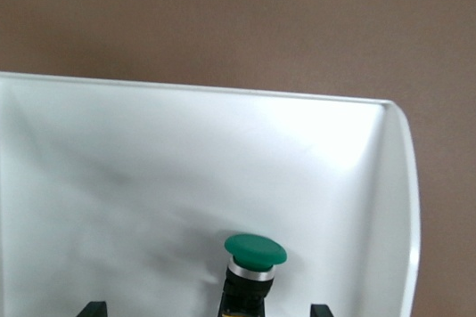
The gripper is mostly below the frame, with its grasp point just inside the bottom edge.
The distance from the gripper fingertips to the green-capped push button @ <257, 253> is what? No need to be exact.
2 inches
